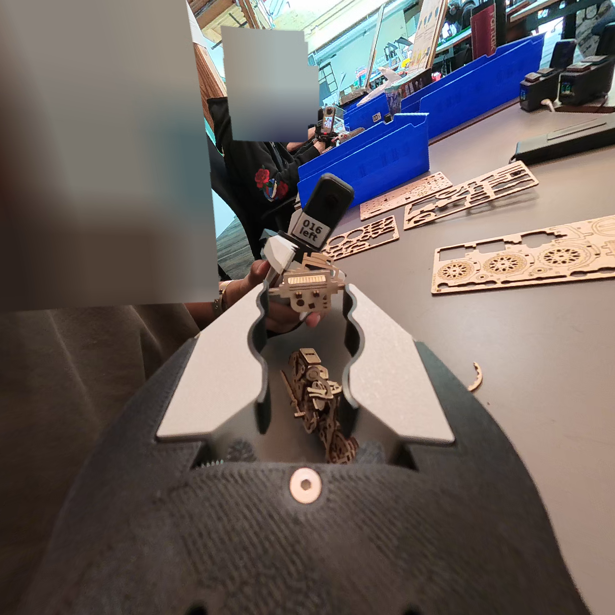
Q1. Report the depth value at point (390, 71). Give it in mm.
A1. 1295 mm.

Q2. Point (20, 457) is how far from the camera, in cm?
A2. 15.1 cm.

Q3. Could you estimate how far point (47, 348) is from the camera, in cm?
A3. 18.0 cm.

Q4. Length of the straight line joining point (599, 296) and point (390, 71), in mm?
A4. 1615 mm.

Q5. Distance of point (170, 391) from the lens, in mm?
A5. 73 mm.

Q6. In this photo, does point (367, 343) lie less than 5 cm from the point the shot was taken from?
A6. No.

